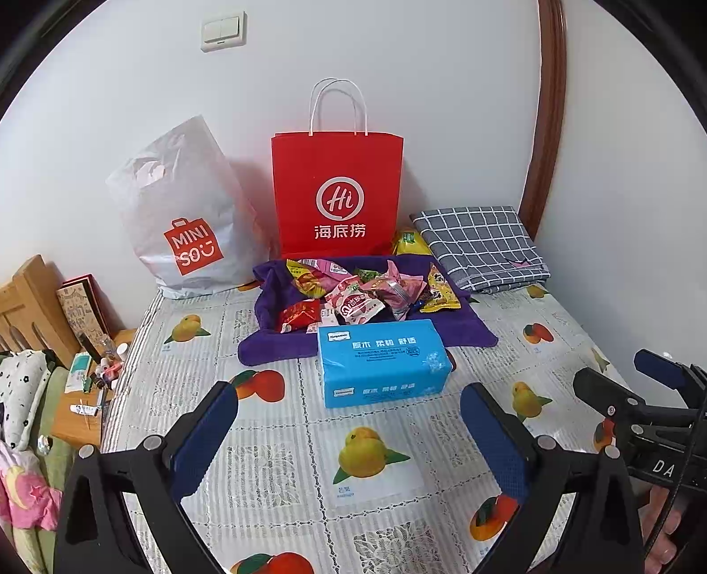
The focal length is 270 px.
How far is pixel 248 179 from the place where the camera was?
0.506 m

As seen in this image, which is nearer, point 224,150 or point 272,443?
point 272,443

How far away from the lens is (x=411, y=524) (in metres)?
0.189

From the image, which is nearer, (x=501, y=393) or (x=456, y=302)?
(x=501, y=393)

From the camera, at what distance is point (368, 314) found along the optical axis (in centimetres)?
40.5

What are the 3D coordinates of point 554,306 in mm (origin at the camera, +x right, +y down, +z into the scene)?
(459, 34, 500)

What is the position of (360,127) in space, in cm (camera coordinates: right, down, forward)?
(1.6, -33.1, 49.6)

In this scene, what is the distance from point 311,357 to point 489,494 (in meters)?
0.294

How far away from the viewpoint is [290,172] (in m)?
0.419

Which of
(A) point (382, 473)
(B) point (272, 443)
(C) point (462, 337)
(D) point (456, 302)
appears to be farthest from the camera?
(D) point (456, 302)

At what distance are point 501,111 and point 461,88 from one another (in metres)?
0.134

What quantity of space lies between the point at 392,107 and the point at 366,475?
62.7 cm

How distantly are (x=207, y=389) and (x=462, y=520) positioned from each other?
347 mm

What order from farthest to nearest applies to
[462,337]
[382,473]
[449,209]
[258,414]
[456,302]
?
[449,209] > [456,302] > [462,337] > [258,414] > [382,473]

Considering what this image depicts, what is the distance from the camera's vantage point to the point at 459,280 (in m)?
0.498

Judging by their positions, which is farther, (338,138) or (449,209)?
(449,209)

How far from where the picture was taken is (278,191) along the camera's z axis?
43.4 centimetres

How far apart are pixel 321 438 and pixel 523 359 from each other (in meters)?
0.334

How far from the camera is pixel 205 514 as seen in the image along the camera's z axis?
0.571 ft

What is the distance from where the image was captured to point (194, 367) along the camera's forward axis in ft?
1.103

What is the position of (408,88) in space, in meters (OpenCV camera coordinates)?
(0.115, -0.421, 0.459)

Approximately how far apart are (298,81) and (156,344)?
539 millimetres

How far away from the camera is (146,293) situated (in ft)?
1.889
